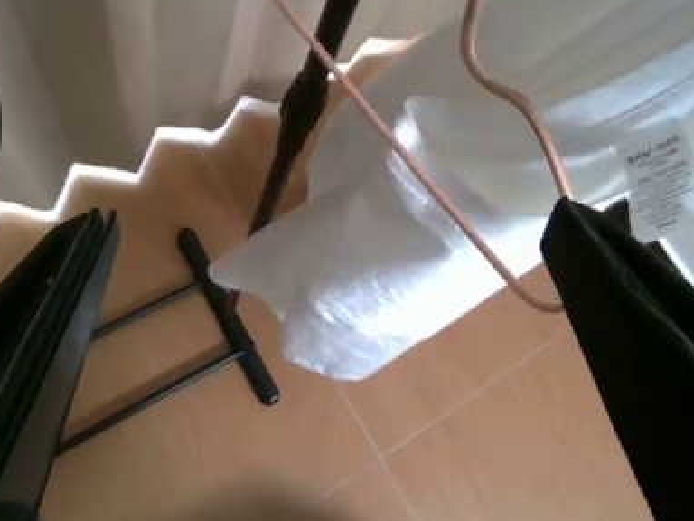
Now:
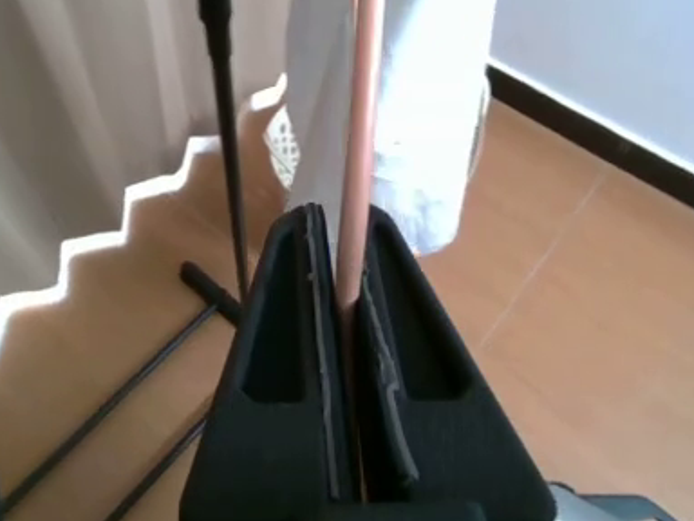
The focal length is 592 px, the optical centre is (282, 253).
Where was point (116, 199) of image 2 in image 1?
[141, 141]
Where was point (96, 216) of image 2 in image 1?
[114, 153]
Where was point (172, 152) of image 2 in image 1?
[217, 110]
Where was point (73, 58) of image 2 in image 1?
out of view
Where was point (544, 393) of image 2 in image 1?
[480, 493]
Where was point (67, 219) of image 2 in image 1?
[84, 145]
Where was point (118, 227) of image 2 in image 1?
[134, 168]
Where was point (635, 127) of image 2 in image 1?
[688, 266]
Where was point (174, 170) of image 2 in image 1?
[213, 128]
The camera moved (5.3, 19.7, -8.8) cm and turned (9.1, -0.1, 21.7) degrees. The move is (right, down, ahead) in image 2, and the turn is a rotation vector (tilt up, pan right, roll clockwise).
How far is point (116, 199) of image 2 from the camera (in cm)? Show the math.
In image 1: (141, 141)
Lens distortion: small
With the camera's turn undone = (141, 141) rotated by (-9.1, 0.1, -21.7) degrees = (130, 293)
Shift in y = 293 − 199 = 94 px
Pixels from centre = 293 − 253 = 40 px
Depth = (focal length × move down − pixels from centre × move ahead) ÷ shift = (592 × 19.7 − 40 × (-8.8)) ÷ 94 = (11662.4 − (-352)) ÷ 94 = 12014.4 ÷ 94 = 127.8 cm
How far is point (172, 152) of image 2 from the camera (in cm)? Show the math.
In image 1: (217, 110)
Lens distortion: small
With the camera's turn undone = (217, 110) rotated by (-9.1, 0.1, -21.7) degrees = (190, 237)
Shift in y = 237 − 152 = 85 px
Pixels from centre = 237 − 253 = -16 px
Depth = (focal length × move down − pixels from centre × move ahead) ÷ shift = (592 × 19.7 − (-16) × (-8.8)) ÷ 85 = (11662.4 − 140.8) ÷ 85 = 11521.6 ÷ 85 = 135.5 cm
